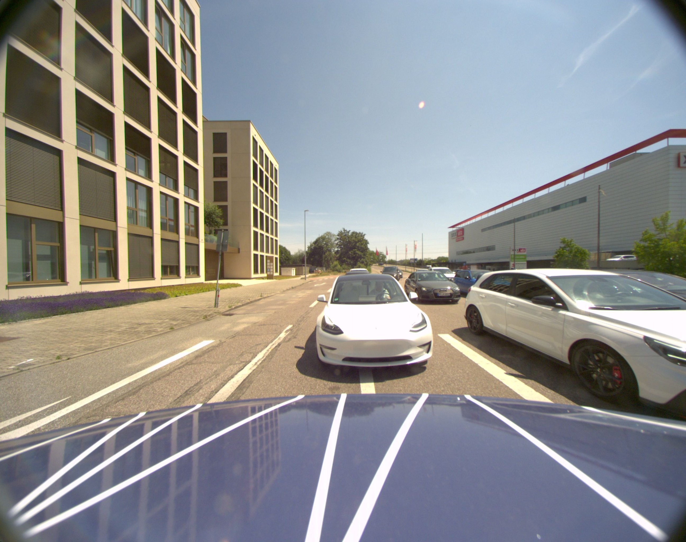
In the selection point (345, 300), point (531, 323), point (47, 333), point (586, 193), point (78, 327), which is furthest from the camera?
point (586, 193)

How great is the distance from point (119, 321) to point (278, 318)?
547cm

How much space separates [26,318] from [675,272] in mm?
47581

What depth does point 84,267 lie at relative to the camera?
13283mm

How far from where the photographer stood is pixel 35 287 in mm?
10770

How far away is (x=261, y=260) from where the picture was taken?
3854cm

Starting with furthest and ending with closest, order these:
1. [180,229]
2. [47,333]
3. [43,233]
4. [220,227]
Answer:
[220,227] > [180,229] > [43,233] > [47,333]

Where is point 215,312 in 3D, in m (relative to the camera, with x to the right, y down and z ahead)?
(-5.53, 1.64, 10.30)

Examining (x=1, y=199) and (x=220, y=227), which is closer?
(x=1, y=199)

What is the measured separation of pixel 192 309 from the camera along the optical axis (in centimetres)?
1089

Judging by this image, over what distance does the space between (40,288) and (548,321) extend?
18.3 meters

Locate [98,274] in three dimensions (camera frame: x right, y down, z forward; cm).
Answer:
(-1402, 2, 1371)

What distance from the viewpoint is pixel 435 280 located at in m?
12.0

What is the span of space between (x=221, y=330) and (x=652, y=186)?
286 feet

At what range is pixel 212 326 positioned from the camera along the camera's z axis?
8227 mm

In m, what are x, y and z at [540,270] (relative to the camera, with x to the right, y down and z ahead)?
(62.89, -1.13, 77.18)

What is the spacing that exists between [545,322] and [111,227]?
20.2 meters

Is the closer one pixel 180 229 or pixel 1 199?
pixel 1 199

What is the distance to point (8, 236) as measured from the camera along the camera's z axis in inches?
407

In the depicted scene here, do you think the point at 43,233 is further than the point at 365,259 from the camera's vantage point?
No

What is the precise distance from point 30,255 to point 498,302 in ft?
65.7

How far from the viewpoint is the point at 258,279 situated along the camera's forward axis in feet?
115

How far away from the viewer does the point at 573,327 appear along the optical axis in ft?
9.96
